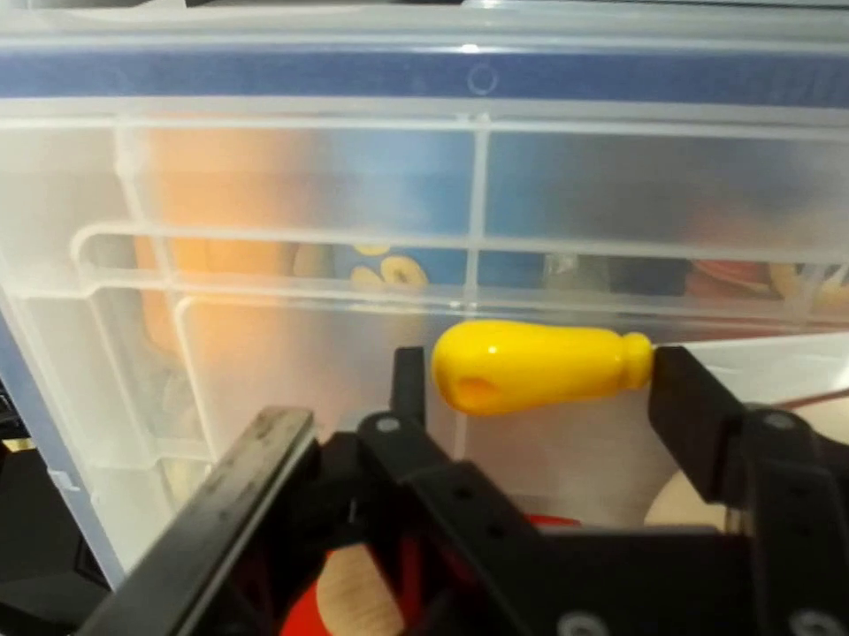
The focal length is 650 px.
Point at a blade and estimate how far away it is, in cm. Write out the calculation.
Position in the image: (838, 357)
Endpoints: (822, 334), (827, 394)
Size in the image = √((827 − 822)² + (394 − 334)²) = 60 px
True size ≈ 1.6 cm
Depth = focal length × true size / size in the image = 650 × 1.6 / 60 = 17.3 cm
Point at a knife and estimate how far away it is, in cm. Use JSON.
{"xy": [608, 364], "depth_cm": 16.0}
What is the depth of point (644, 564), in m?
0.09
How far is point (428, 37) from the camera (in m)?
0.14
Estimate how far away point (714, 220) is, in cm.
15.4
